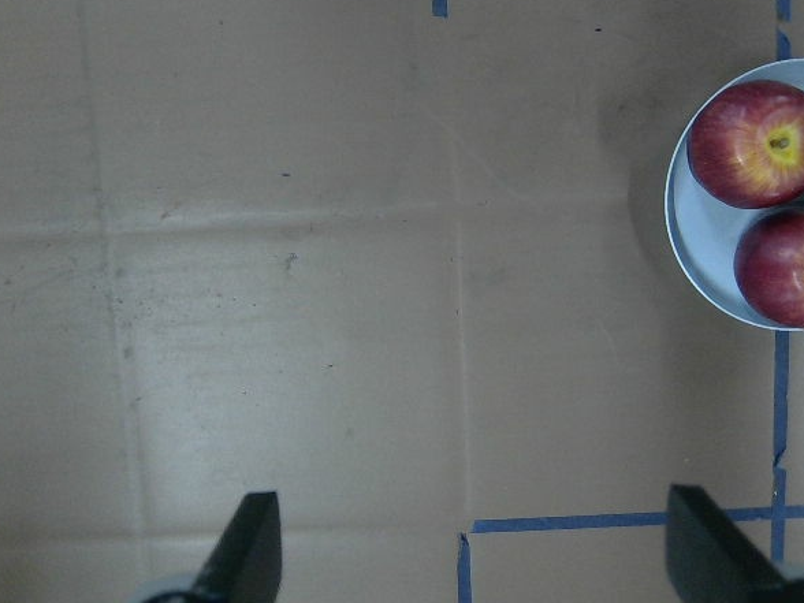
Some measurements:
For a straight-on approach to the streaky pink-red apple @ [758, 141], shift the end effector 18.3 cm right and 11.5 cm up.
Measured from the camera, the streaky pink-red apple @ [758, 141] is 37.2 cm away.
